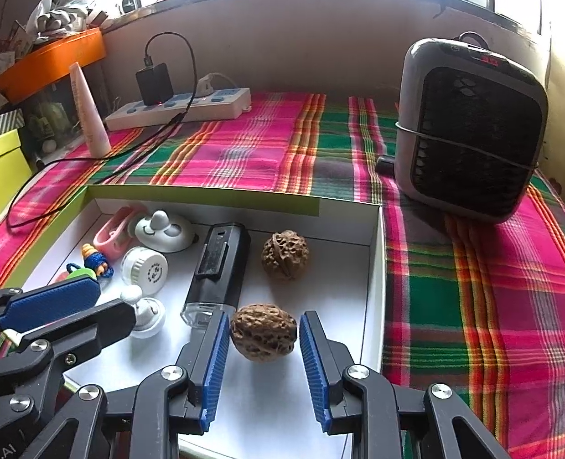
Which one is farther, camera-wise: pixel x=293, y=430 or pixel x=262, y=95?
pixel x=262, y=95
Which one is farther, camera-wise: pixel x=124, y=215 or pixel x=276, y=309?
pixel x=124, y=215
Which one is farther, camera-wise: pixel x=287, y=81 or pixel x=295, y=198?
pixel x=287, y=81
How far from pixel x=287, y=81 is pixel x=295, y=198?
roughly 38.6 centimetres
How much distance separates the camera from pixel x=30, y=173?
roughly 34.7 centimetres
